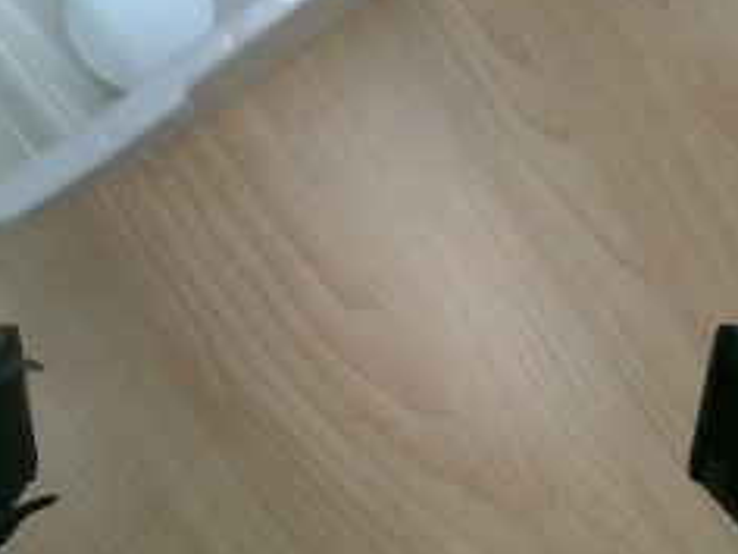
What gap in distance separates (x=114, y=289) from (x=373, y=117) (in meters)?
0.12

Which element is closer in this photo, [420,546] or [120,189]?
[120,189]

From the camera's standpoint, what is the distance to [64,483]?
0.817 feet

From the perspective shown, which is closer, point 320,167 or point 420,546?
point 320,167

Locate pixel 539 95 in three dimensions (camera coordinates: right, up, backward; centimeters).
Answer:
(6.3, 6.8, -26.6)

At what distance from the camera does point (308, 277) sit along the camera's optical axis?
0.846ft

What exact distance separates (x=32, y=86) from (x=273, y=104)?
0.277 feet

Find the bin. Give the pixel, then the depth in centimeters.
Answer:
[32, 170], 11.8 centimeters

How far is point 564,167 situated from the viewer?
0.889 feet

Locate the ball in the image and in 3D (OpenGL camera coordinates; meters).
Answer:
[136,10], at (-0.064, 0.072, -0.183)

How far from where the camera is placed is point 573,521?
0.952 ft

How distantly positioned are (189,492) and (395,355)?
98 mm

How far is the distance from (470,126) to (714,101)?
0.320 ft

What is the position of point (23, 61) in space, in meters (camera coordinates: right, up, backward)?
(-0.120, 0.075, -0.228)

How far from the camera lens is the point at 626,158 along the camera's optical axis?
275 millimetres

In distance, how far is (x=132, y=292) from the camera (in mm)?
246

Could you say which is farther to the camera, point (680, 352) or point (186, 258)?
point (680, 352)

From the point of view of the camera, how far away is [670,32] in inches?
10.73

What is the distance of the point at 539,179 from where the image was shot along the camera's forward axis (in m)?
0.27
